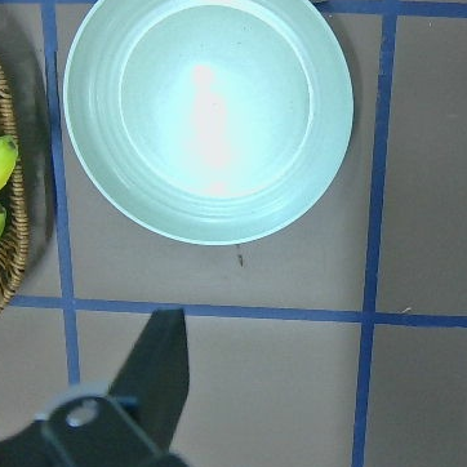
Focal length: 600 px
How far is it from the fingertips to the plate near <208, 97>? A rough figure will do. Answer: 30 cm
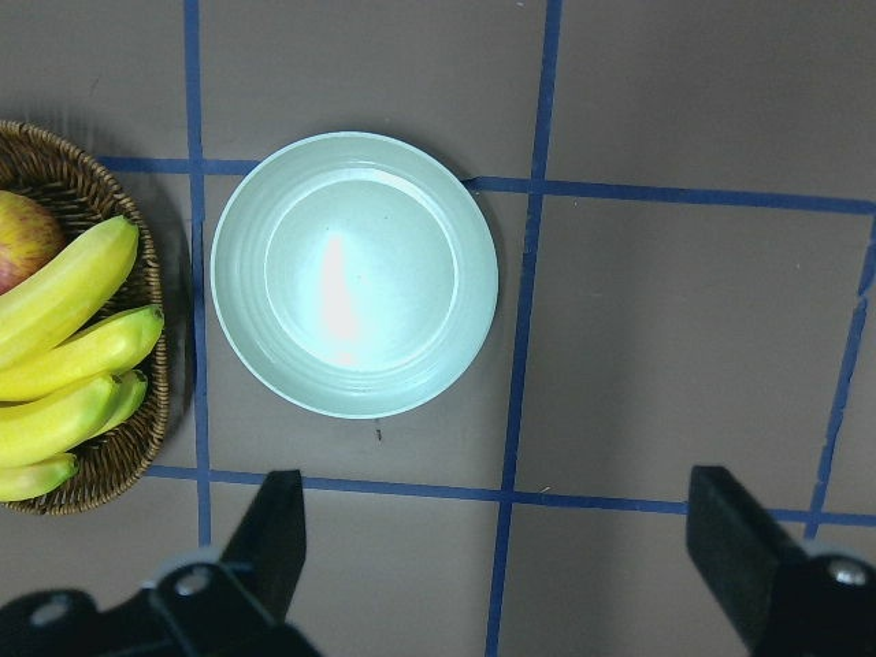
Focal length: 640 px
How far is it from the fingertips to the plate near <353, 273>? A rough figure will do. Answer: 32 cm
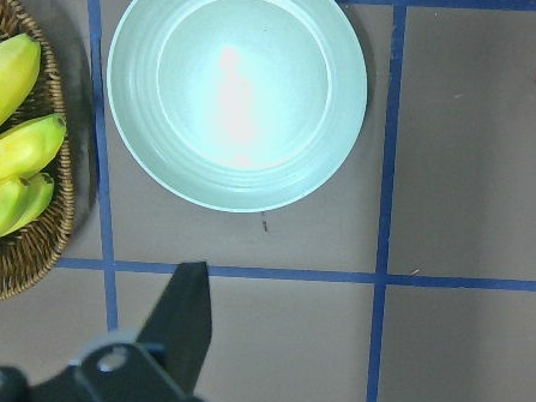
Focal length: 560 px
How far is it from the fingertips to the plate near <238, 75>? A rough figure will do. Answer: 31 cm
